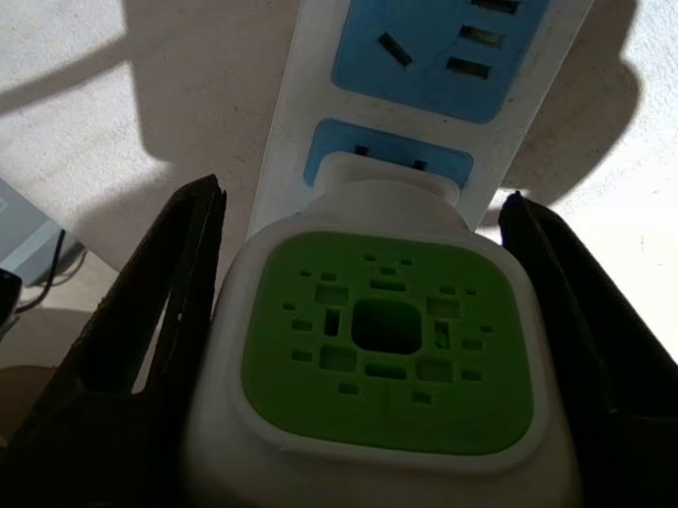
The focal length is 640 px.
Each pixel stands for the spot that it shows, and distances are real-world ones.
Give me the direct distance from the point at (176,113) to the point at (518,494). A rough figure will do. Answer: about 14 cm
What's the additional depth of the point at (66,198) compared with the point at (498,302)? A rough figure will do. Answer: about 11 cm
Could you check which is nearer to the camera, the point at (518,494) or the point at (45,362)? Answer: the point at (518,494)
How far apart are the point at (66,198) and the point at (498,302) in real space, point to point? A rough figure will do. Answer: about 16 cm
